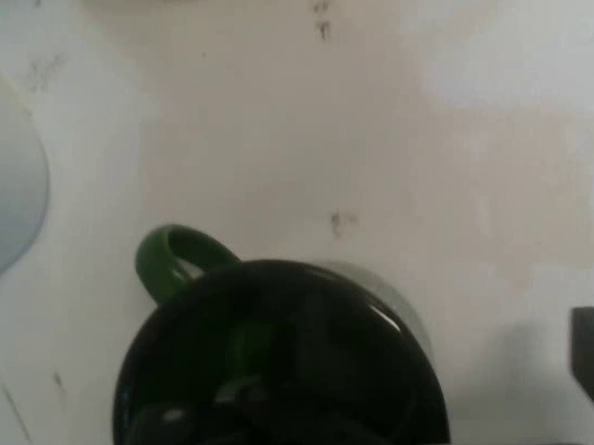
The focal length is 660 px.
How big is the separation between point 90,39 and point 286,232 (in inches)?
4.38

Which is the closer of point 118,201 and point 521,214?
point 521,214

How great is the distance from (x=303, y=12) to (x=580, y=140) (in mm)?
111

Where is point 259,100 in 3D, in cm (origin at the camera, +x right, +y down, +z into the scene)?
(-1.4, -4.8, 25.7)

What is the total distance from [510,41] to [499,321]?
0.333ft

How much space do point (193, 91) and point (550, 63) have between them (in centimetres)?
13.4

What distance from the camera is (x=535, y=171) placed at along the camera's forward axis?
237 mm

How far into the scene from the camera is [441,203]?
244mm

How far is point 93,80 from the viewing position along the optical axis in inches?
10.68

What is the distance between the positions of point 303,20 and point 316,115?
36mm

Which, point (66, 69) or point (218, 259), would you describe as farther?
point (66, 69)

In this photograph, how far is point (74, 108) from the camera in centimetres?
27.4

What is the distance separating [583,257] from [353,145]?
0.092m

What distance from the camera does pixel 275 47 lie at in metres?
0.255

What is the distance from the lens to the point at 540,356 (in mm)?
239

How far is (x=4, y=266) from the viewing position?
28.1 cm

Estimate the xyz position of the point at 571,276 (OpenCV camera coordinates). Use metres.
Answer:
(0.098, 0.019, 0.236)

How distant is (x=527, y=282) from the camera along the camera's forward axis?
23.9 centimetres

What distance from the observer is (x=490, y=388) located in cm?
24.4

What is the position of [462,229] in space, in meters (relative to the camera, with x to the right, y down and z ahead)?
(0.061, 0.002, 0.243)
